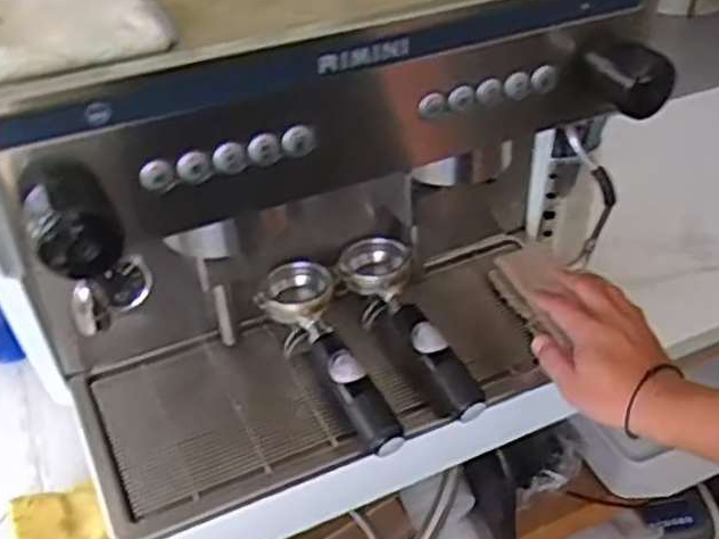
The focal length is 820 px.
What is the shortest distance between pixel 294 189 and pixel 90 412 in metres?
0.28

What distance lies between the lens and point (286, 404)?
31.54 inches

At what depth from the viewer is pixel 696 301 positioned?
3.542 ft

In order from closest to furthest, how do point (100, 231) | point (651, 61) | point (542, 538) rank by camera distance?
point (100, 231) < point (651, 61) < point (542, 538)

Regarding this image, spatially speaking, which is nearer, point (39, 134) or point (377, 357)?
point (39, 134)

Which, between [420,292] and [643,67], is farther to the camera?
[420,292]

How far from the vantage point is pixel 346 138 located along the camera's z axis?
782 mm

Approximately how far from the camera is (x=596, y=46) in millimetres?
625

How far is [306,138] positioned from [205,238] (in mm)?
110

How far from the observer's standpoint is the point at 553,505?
1.19 m

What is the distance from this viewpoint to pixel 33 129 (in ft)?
1.60

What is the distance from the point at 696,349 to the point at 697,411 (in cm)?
42.2

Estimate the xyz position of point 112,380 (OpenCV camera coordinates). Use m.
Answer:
(-0.226, 0.102, 0.764)

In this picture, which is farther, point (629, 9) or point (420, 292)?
point (420, 292)

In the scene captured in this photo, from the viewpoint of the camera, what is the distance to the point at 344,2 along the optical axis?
0.61 meters

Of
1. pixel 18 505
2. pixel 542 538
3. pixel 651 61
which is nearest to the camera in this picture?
pixel 651 61

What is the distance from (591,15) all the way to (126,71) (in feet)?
1.08

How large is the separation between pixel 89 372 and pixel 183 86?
0.37 meters

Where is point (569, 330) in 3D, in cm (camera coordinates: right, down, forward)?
(17.8, 5.2, 68.7)

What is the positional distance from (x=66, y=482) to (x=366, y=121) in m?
0.46

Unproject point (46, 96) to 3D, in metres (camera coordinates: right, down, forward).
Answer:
(-0.177, -0.097, 0.484)

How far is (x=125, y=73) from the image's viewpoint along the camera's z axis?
493mm

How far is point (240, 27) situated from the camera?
1.848ft
